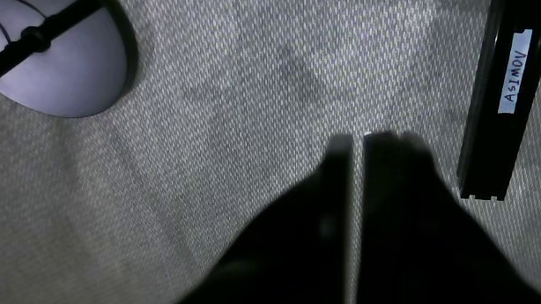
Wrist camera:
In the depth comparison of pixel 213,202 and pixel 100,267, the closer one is pixel 213,202.
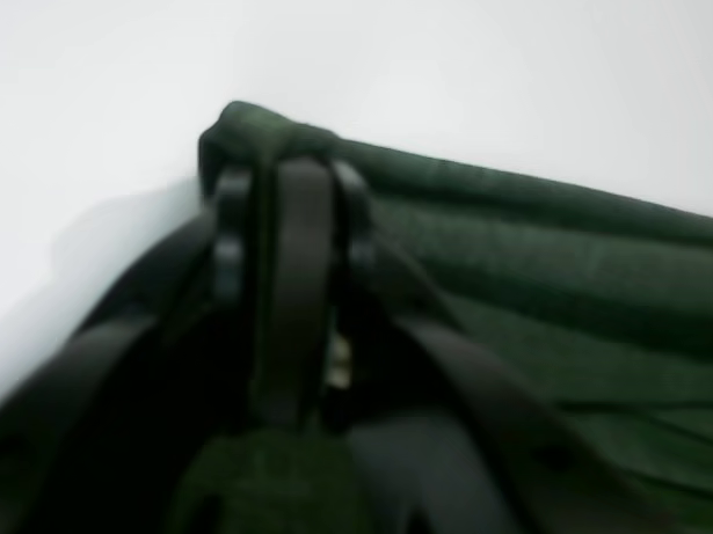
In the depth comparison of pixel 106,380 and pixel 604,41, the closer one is pixel 106,380.
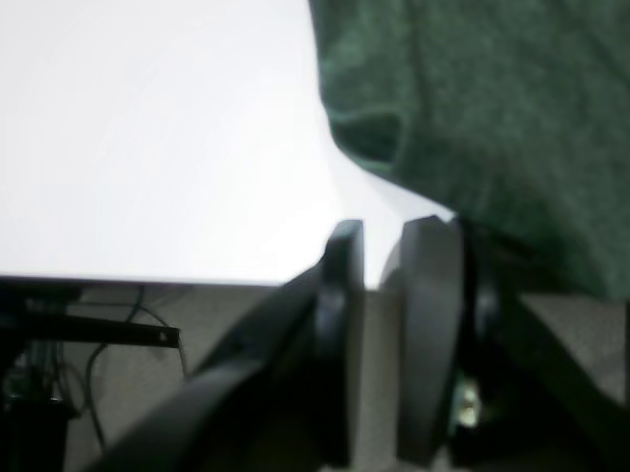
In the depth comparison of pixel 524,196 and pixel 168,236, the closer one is pixel 524,196.
